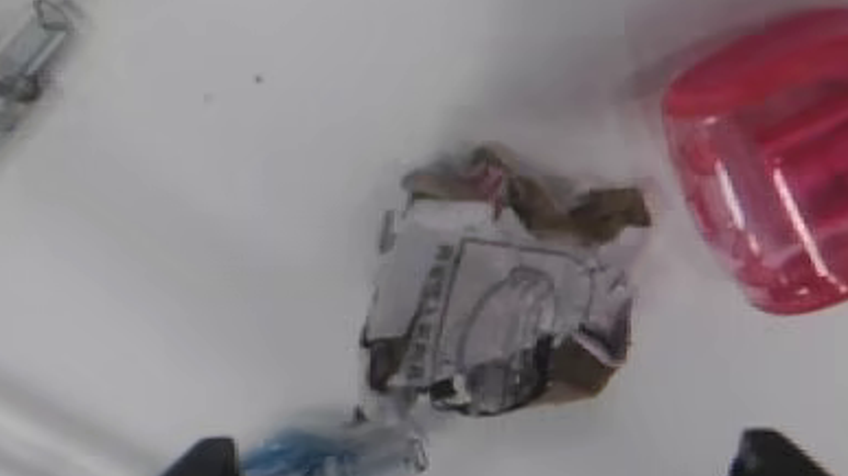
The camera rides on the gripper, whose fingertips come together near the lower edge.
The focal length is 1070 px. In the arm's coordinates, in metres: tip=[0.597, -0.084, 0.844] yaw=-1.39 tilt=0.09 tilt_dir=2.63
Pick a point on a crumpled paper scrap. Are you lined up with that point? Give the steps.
Crumpled paper scrap: at (489, 308)
Spot straight below the gripper: (483, 356)
Gap right in the image ≈ 0.000 m
Gap up in the image ≈ 0.006 m
Image right, in the arm's axes = (cos(yaw), sin(yaw)) = (cos(-1.39), sin(-1.39)) = (0.180, -0.984)
Image up, in the arm's axes = (-sin(yaw), cos(yaw)) = (0.984, 0.180)
Move = gap right × image right + gap up × image up = 0.000 × (0.180, -0.984) + 0.006 × (0.984, 0.180) = (0.006, 0.001) m
Goal = tip + move = (0.597, -0.084) + (0.006, 0.001) = (0.603, -0.083) m
Length of the move = √(0.006² + 0.001²) = 0.006 m
Lined up (within 0.02 m)? 0.006 < 0.02, so yes
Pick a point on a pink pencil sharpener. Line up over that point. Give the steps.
Pink pencil sharpener: at (835, 156)
Spot straight below the gripper: (483, 356)
Gap right in the image ≈ 0.046 m
Gap up in the image ≈ 0.022 m
Image right, in the arm's axes = (cos(yaw), sin(yaw)) = (cos(-1.39), sin(-1.39)) = (0.180, -0.984)
Image up, in the arm's axes = (-sin(yaw), cos(yaw)) = (0.984, 0.180)
Move = gap right × image right + gap up × image up = 0.046 × (0.180, -0.984) + 0.022 × (0.984, 0.180) = (0.030, -0.041) m
Goal = tip + move = (0.597, -0.084) + (0.030, -0.041) = (0.627, -0.125) m
Length of the move = √(0.030² + (-0.041)²) = 0.051 m
Already lined up (within 0.02 m)? 0.051 ≥ 0.02, so no
